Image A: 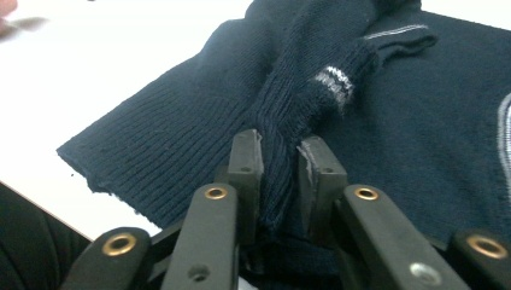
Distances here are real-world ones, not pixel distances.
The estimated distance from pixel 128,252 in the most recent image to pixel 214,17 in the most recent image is 11.0 inches.
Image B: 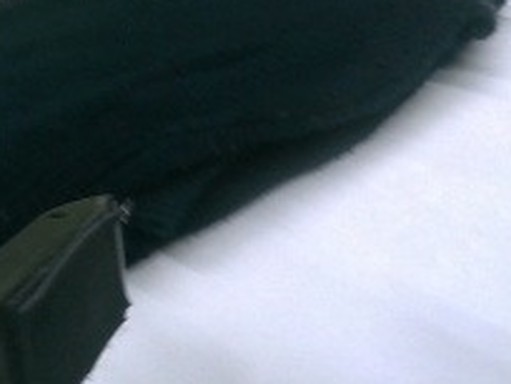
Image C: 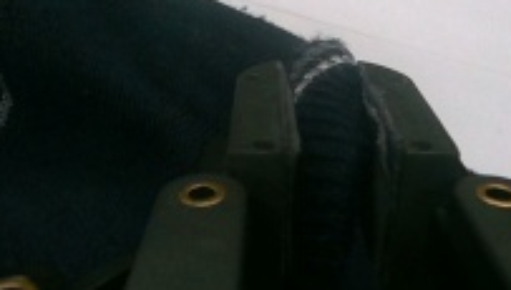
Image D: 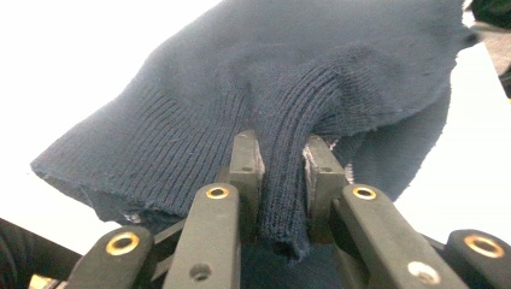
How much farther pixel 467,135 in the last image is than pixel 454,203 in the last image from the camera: 1.3 inches.
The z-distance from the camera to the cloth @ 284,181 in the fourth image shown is 3.6 inches.
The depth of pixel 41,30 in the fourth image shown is 12.0 inches.
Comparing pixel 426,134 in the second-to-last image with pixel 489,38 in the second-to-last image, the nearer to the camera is pixel 426,134 in the second-to-last image.
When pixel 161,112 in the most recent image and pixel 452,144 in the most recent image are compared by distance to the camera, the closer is pixel 161,112 in the most recent image.
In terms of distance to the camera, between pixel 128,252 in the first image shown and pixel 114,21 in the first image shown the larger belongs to pixel 114,21 in the first image shown.
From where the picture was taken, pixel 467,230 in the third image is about 2.6 inches away.
